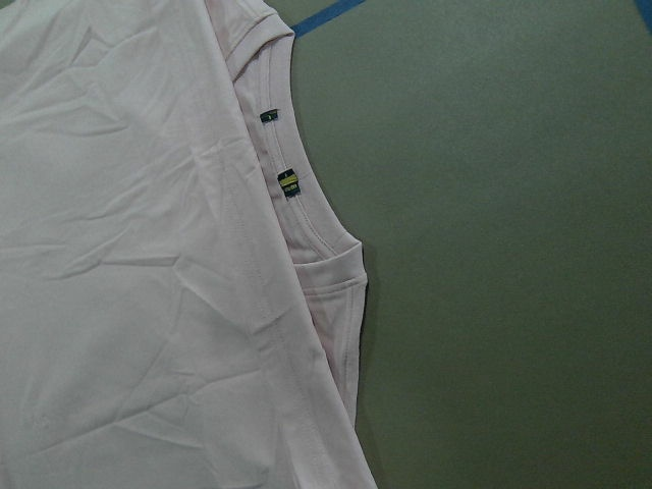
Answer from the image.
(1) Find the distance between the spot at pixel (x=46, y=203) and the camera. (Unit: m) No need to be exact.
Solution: The spot at pixel (x=46, y=203) sits about 0.38 m away.
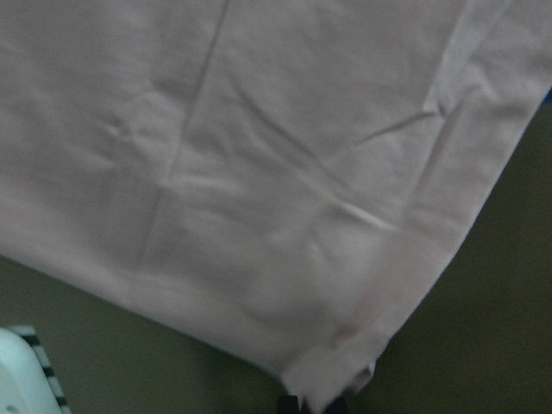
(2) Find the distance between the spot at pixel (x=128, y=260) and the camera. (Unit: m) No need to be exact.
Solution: The spot at pixel (x=128, y=260) sits about 0.17 m away.
